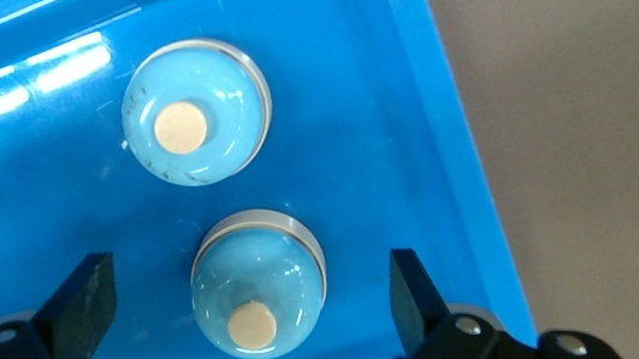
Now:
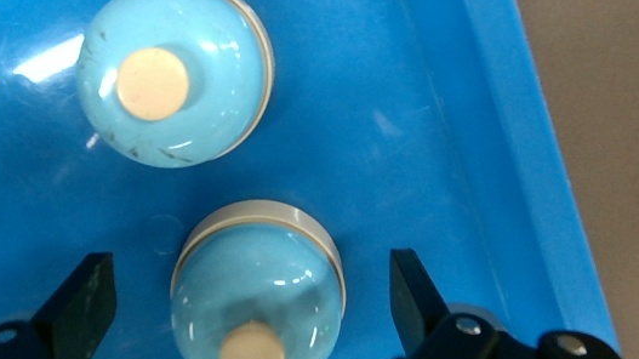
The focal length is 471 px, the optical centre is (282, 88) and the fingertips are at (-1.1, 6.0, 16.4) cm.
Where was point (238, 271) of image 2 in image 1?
[242, 264]
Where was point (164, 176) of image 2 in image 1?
[187, 190]
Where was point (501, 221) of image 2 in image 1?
[444, 225]
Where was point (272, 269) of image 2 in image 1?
[268, 263]
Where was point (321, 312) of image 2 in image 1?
[306, 297]
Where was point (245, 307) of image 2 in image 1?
[247, 290]
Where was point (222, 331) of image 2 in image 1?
[230, 309]
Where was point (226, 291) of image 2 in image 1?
[233, 279]
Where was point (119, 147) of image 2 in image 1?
[154, 171]
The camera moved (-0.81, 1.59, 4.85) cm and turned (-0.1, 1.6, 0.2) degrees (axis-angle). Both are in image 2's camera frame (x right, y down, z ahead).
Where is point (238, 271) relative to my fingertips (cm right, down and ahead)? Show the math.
Same point in image 1: (242, 264)
Lens distortion: small
Corrected for the turn = (242, 264) rotated by (0.1, -1.6, -0.2) degrees = (229, 264)
Shift in x = 229 - 238 = -9 px, too small to triangulate
Estimated depth ~ 15.1 cm
Right of the camera = (x - centre x) * depth / focal length = (238 - 282) * 15.1 / 471 = -1.4 cm
Down from the camera = (y - centre y) * depth / focal length = (271 - 88) * 15.1 / 471 = 5.9 cm
From the fingertips = (right, down, depth) - fingertips = (-1.4, 5.9, 15.1) - (-1.1, 6.0, 16.4) = (-0.3, -0.1, -1.3) cm
If I closed now, would that point be between the fingertips? yes
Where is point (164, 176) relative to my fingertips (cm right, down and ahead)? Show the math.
Same point in image 1: (187, 190)
Lens distortion: small
Corrected for the turn = (187, 190) rotated by (0.1, -1.6, -0.2) degrees = (174, 190)
Shift in y = 190 - 176 = 14 px
Pixels from centre = 190 - 88 = 102 px
Depth = (focal length * move down - pixels from centre * move ahead) / shift = (471 * 1.59 - 102 * 4.85) / 14 = (748.89 - 494.7) / 14 = 254.19 / 14 = 18.2 cm
Right of the camera = (x - centre x) * depth / focal length = (164 - 282) * 18.2 / 471 = -4.6 cm
Down from the camera = (y - centre y) * depth / focal length = (176 - 88) * 18.2 / 471 = 3.4 cm
From the fingertips = (right, down, depth) - fingertips = (-4.6, 3.4, 18.2) - (-1.1, 6.0, 16.4) = (-3.5, -2.6, 1.8) cm
If I closed now, would that point be between the fingertips? no
